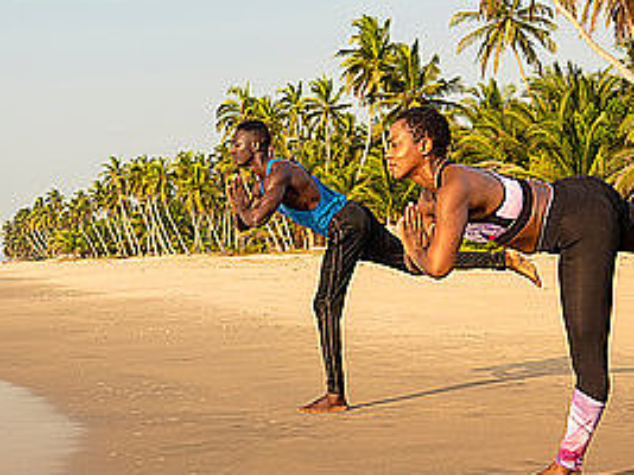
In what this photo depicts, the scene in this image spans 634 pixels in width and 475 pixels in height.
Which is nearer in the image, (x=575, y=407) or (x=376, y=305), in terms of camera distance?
(x=575, y=407)

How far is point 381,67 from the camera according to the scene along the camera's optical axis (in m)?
56.4

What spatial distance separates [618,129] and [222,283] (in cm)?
1814

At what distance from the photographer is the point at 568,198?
4700mm

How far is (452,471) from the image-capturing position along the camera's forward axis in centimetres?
497

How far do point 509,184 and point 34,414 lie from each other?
12.2 feet

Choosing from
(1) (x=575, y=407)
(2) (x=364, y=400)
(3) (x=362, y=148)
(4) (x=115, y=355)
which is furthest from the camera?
(3) (x=362, y=148)

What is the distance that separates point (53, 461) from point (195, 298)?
16.8 metres

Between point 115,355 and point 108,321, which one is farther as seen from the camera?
point 108,321

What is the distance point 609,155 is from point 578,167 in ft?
4.00

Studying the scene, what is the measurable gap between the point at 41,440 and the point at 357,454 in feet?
5.96

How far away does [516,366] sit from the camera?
863cm

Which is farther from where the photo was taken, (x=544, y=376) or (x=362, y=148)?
(x=362, y=148)

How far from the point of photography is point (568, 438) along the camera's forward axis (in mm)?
4534

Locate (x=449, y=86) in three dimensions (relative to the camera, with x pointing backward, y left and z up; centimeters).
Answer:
(-5526, -683, 779)

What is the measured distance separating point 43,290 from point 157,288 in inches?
223

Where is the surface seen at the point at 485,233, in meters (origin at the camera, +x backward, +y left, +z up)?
(-4.77, -0.74, 0.02)

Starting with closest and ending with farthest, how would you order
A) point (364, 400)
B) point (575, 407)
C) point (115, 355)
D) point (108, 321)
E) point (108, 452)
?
1. point (575, 407)
2. point (108, 452)
3. point (364, 400)
4. point (115, 355)
5. point (108, 321)

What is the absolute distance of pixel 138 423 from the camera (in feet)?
21.0

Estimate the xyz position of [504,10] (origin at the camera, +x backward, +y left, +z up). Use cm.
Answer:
(-4264, -746, 905)

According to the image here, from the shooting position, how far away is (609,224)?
4.68 m

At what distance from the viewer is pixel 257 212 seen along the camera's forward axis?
670 centimetres

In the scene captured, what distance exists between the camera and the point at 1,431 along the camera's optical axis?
628 centimetres
